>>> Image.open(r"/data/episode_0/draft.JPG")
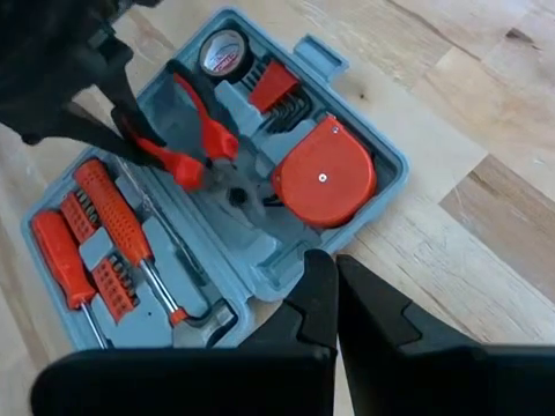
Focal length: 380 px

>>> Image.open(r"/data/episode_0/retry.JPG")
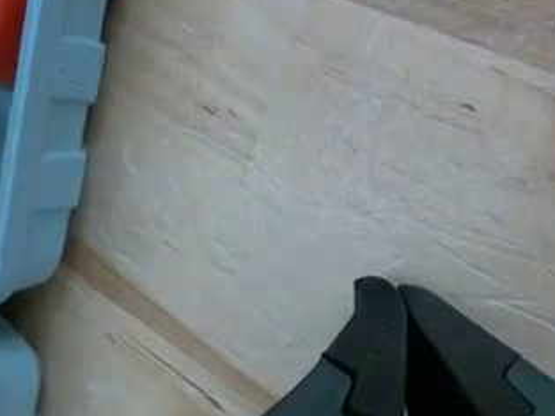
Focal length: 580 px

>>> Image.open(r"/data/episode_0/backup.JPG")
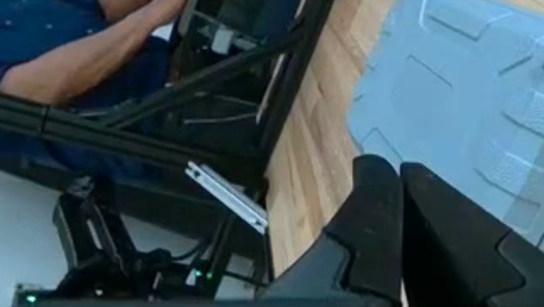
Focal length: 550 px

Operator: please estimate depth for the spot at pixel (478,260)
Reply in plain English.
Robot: The spot at pixel (478,260) lies at roughly 2.5 inches from the camera.
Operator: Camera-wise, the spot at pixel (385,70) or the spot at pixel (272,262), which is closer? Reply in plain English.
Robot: Of the spot at pixel (385,70) and the spot at pixel (272,262), the shallower in depth is the spot at pixel (385,70).
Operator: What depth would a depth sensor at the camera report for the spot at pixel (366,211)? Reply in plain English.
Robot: The distance from the camera to the spot at pixel (366,211) is 3.2 inches.
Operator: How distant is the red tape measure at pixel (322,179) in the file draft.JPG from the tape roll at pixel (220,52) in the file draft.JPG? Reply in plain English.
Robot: From the tape roll at pixel (220,52) in the file draft.JPG to the red tape measure at pixel (322,179) in the file draft.JPG it is 5.2 inches.
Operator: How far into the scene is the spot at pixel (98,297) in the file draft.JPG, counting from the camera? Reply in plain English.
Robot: The spot at pixel (98,297) in the file draft.JPG sits 10.9 inches from the camera.
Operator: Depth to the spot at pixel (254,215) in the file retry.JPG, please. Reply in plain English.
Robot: Along the camera's viewing axis, the spot at pixel (254,215) in the file retry.JPG is 4.9 inches out.
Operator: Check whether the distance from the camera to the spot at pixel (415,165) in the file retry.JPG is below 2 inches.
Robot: no
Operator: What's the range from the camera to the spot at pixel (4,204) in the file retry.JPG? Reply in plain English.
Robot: The spot at pixel (4,204) in the file retry.JPG lies at roughly 5.2 inches from the camera.
